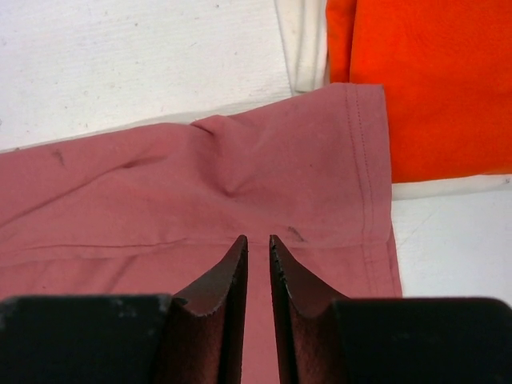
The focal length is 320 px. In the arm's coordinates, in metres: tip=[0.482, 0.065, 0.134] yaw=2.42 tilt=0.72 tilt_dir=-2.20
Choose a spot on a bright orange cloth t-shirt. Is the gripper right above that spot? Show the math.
Bright orange cloth t-shirt: pixel (440, 55)
Where the gripper would land: (269, 203)
Offset right in the image: about 0.105 m
Offset up in the image: about 0.097 m
Image right, in the arm's axes = (cos(yaw), sin(yaw)) = (cos(2.42), sin(2.42)) = (-0.751, 0.661)
Image up, in the arm's axes = (-sin(yaw), cos(yaw)) = (-0.661, -0.751)
Move = offset right * image right + offset up * image up = 0.105 * (-0.751, 0.661) + 0.097 * (-0.661, -0.751) = (-0.143, -0.003) m
Goal = tip + move = (0.482, 0.065) + (-0.143, -0.003) = (0.339, 0.062) m
Distance to move = sqrt((-0.143)^2 + (-0.003)^2) = 0.143 m
Lined up (within 0.02 m)? 0.143 >= 0.02, so no
